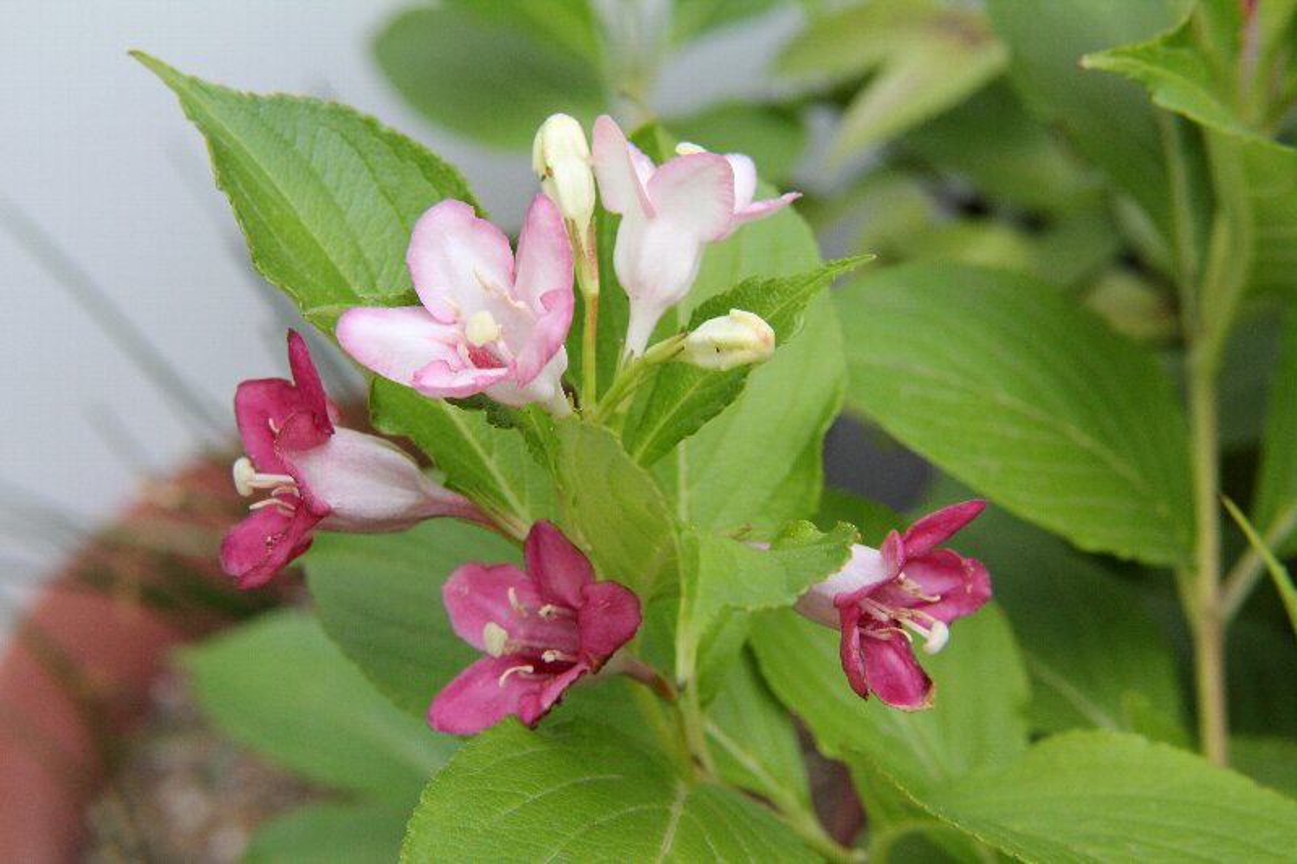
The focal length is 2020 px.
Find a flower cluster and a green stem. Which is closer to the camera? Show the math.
Flower cluster: at (519, 368), depth ≈ 23.3 cm
Green stem: at (1208, 564), depth ≈ 34.9 cm
Compare the depths: 23.3 < 34.9
Closer to the camera: flower cluster
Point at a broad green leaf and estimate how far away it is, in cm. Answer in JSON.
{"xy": [1025, 404], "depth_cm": 34.5}
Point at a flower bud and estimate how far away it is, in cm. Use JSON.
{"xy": [565, 167], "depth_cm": 24.5}
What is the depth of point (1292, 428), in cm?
34.6
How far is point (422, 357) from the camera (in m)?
0.238
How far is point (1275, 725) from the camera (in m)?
0.407
